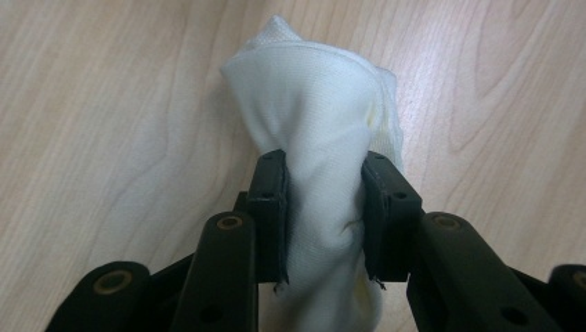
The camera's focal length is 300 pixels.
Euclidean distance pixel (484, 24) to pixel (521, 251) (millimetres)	105
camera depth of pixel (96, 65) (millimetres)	130
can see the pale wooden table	Yes
